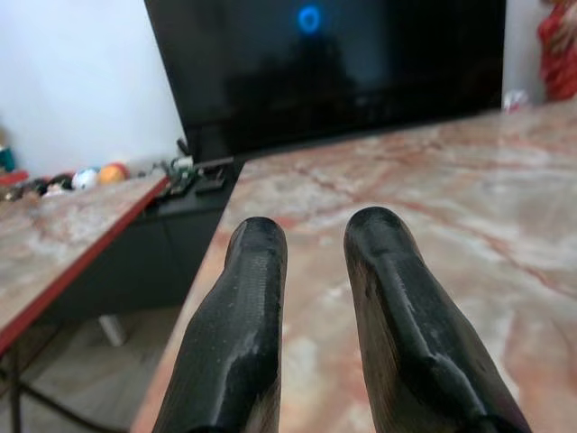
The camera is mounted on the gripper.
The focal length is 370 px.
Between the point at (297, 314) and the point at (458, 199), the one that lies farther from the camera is the point at (458, 199).
